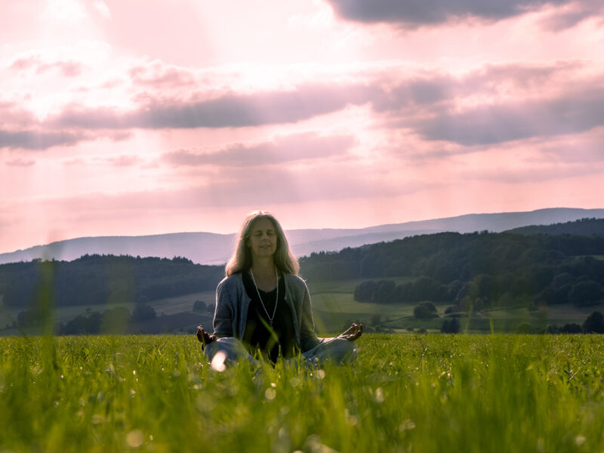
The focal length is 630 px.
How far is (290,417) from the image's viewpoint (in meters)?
3.19

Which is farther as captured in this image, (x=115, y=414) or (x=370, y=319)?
(x=370, y=319)

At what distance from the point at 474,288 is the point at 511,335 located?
621 mm

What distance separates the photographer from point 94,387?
4449 millimetres

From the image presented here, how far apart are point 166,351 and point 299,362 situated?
551 centimetres

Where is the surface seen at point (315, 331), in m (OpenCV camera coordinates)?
(0.21, 1.70, 10.21)

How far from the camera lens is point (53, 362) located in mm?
4352

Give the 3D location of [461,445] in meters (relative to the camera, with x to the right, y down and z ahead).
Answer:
(0.63, 0.87, 2.50)

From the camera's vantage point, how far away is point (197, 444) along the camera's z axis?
2.26 m

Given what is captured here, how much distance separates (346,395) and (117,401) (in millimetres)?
1389

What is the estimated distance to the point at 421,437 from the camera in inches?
99.0

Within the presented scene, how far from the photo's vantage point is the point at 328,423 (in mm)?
2938

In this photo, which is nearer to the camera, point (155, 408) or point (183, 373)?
point (155, 408)

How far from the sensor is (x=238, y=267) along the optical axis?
1017 centimetres

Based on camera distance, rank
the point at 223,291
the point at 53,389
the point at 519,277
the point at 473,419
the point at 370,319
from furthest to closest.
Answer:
the point at 223,291 > the point at 370,319 > the point at 53,389 > the point at 519,277 > the point at 473,419

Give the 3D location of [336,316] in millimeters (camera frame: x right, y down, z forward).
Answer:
(220, 577, 4035)

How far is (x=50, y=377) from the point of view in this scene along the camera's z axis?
4.38 metres

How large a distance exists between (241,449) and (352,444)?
0.69 meters

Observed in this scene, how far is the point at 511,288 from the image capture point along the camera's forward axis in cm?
349

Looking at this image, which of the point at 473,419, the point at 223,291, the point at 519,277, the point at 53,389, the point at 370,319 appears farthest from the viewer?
the point at 223,291

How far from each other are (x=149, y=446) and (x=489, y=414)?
1501 mm

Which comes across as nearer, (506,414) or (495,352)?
(506,414)

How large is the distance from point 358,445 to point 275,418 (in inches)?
15.8
